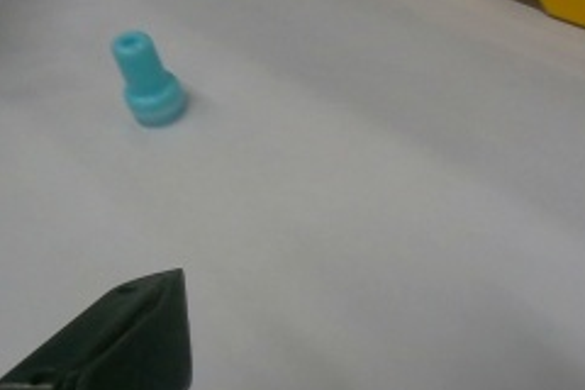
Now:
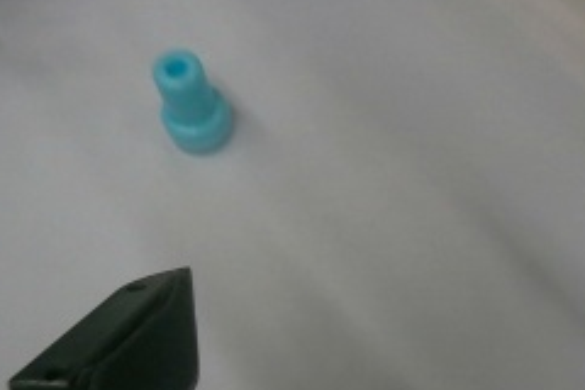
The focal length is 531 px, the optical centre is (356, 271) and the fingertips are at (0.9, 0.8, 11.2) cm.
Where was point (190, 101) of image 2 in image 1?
[146, 76]
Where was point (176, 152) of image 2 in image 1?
[137, 127]
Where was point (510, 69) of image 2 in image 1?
[417, 35]
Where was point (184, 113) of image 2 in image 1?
[140, 85]
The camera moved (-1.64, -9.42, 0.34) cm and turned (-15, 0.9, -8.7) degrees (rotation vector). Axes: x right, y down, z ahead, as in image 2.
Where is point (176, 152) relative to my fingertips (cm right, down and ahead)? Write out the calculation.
Match in image 1: (137, 127)
Lens distortion: small
With the camera's turn undone = (137, 127) rotated by (15, -0.9, 8.7) degrees = (138, -77)
Shift in y = -77 - 152 = -229 px
Pixels from centre = -77 - 271 = -348 px
Depth = (focal length * move down - pixels from centre * move ahead) / shift = (531 * (-9.42) - (-348) * 0.34) / (-229) = (-5002.02 - (-118.32)) / (-229) = -4883.7 / (-229) = 21.3 cm
Right of the camera = (x - centre x) * depth / focal length = (176 - 356) * 21.3 / 531 = -7.2 cm
Down from the camera = (y - centre y) * depth / focal length = (152 - 271) * 21.3 / 531 = -4.8 cm
Offset = (right, down, depth) - fingertips = (-7.2, -4.8, 21.3) - (0.9, 0.8, 11.2) = (-8.1, -5.6, 10.1) cm
Would closing now pinch that exact spot? no
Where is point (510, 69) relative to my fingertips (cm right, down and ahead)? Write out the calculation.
Match in image 1: (417, 35)
Lens distortion: small
With the camera's turn undone = (417, 35) rotated by (15, -0.9, 8.7) degrees = (471, -142)
Shift in y = -142 - 69 = -211 px
Pixels from centre = -142 - 271 = -413 px
Depth = (focal length * move down - pixels from centre * move ahead) / shift = (531 * (-9.42) - (-413) * 0.34) / (-211) = (-5002.02 - (-140.42)) / (-211) = -4861.6 / (-211) = 23.0 cm
Right of the camera = (x - centre x) * depth / focal length = (510 - 356) * 23.0 / 531 = 6.7 cm
Down from the camera = (y - centre y) * depth / focal length = (69 - 271) * 23.0 / 531 = -8.7 cm
Offset = (right, down, depth) - fingertips = (6.7, -8.7, 23.0) - (0.9, 0.8, 11.2) = (5.8, -9.5, 11.8) cm
Would closing now pinch that exact spot? no
